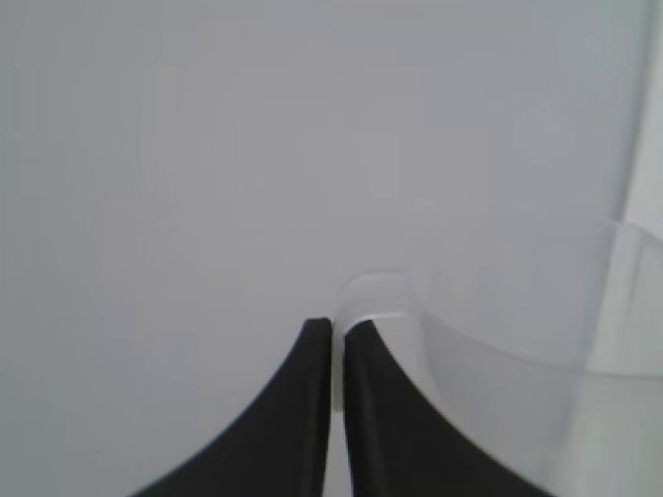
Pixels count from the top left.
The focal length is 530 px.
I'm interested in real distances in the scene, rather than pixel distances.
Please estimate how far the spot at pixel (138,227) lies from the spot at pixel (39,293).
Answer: 102 mm.
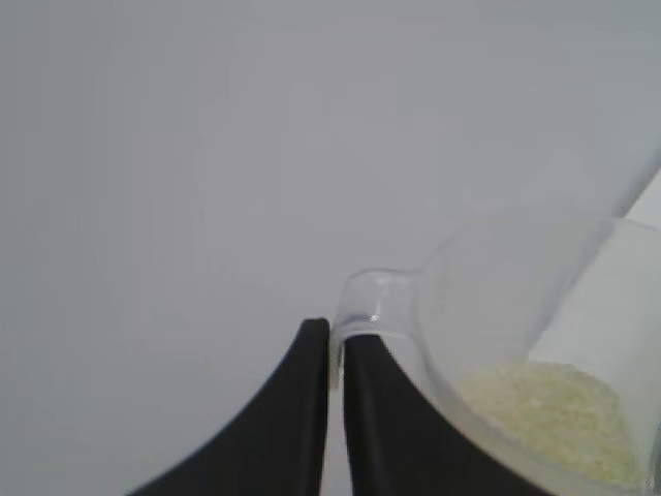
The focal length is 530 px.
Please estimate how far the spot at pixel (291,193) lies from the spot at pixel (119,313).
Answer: 193 mm.
